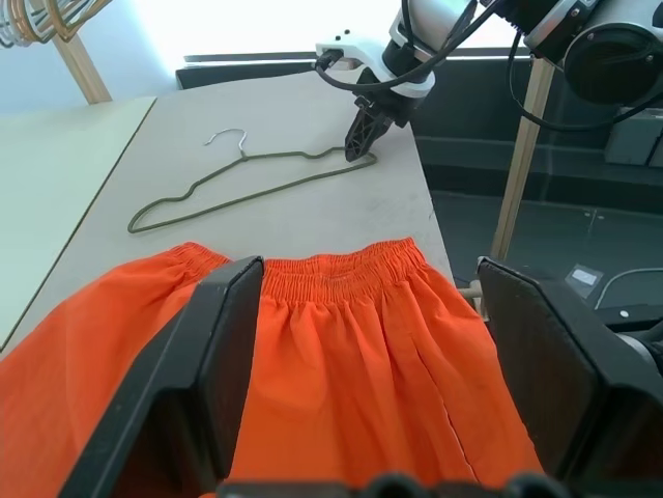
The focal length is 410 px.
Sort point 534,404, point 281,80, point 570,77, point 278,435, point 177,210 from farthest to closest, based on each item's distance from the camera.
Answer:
point 281,80
point 177,210
point 570,77
point 278,435
point 534,404

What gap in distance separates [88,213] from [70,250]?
61 millimetres

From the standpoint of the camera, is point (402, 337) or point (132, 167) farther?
point (132, 167)

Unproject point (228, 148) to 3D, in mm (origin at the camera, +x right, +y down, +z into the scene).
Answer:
(-131, -132, 528)

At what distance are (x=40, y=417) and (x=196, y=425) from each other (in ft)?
0.91

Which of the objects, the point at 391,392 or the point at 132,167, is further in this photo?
the point at 132,167

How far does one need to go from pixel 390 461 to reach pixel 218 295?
0.608 ft

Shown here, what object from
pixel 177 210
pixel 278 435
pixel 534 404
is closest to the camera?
pixel 534 404

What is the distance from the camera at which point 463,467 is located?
21.2cm

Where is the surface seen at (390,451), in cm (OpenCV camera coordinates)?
(3.3, 11.0, 22.1)

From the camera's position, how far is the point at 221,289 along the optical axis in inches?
3.09

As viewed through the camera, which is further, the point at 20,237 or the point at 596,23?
the point at 20,237

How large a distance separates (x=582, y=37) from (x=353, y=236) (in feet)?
0.76

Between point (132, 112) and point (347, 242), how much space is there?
19.06 inches

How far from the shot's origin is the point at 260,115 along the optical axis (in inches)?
22.80

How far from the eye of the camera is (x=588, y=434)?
2.57 inches

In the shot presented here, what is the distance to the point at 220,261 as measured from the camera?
0.35 meters

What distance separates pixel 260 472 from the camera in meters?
0.23

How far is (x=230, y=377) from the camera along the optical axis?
0.243ft

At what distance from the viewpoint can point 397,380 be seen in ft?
0.83

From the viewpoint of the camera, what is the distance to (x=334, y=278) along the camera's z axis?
0.33 meters

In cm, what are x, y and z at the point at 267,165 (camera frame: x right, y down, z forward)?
(-7.3, -10.2, 48.8)

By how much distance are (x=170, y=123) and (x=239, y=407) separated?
0.61m
